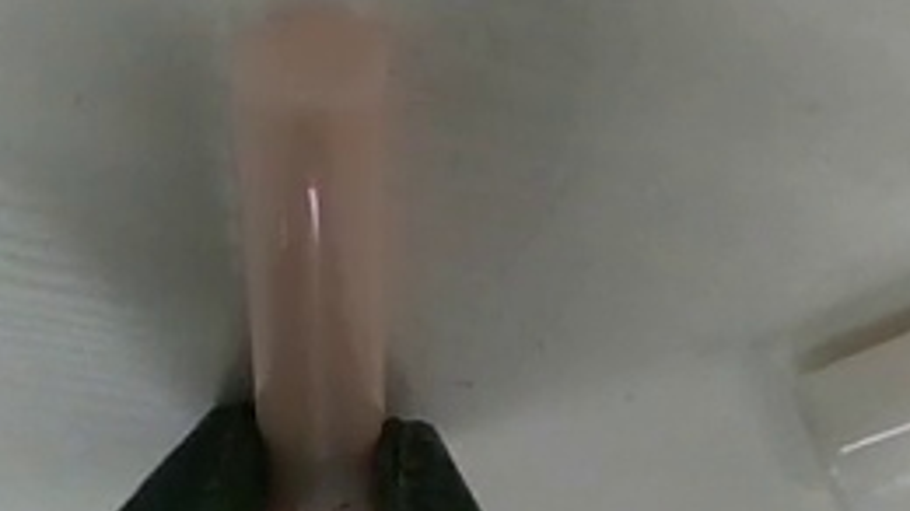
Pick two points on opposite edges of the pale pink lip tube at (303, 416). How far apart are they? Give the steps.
True span ≈ 1.2 cm
Endpoints: (260, 416), (383, 416)
Span in the image = 383 - 260 = 123 px
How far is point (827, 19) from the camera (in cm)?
11.7
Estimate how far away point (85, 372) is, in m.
0.136
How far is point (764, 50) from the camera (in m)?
0.118
